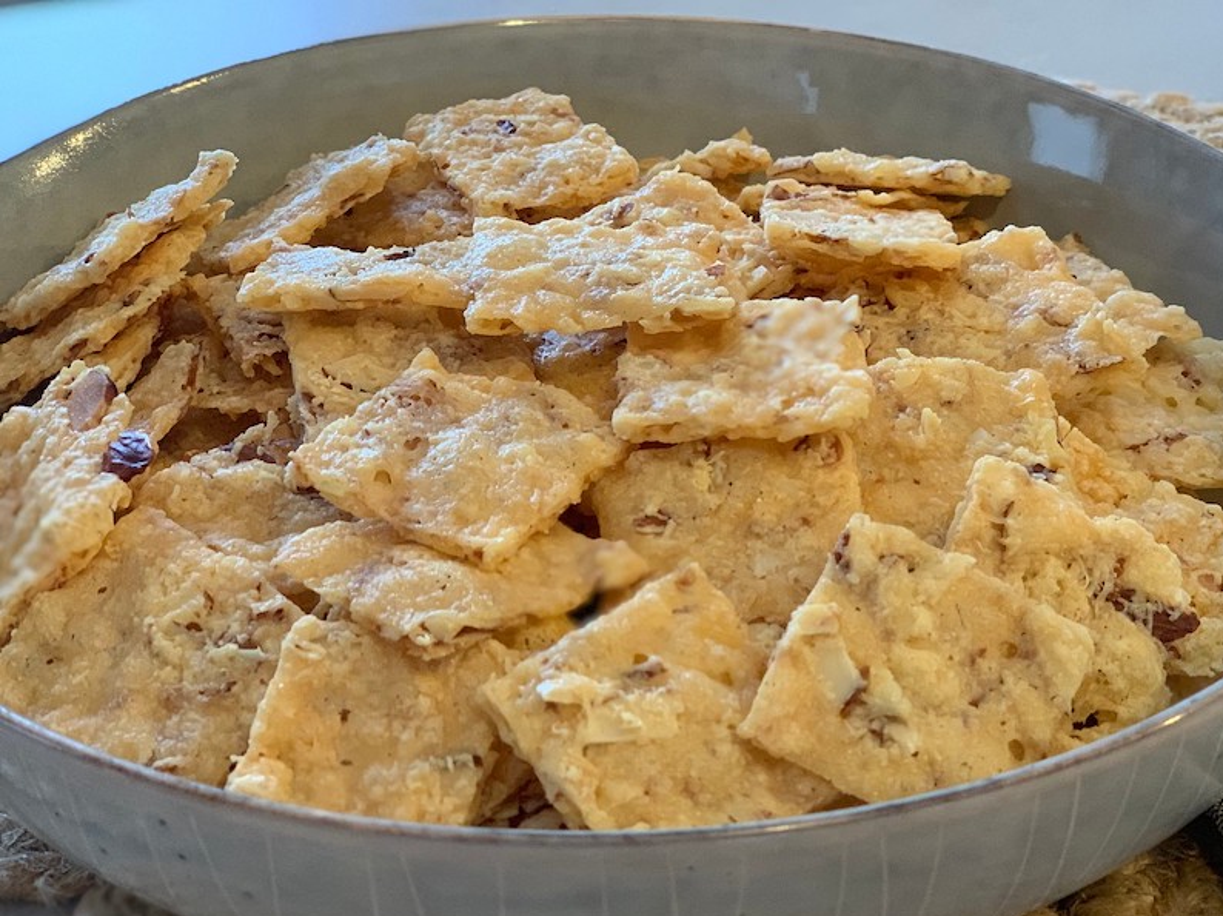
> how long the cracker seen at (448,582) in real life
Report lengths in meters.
0.058
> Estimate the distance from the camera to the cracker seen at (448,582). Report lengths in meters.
0.379
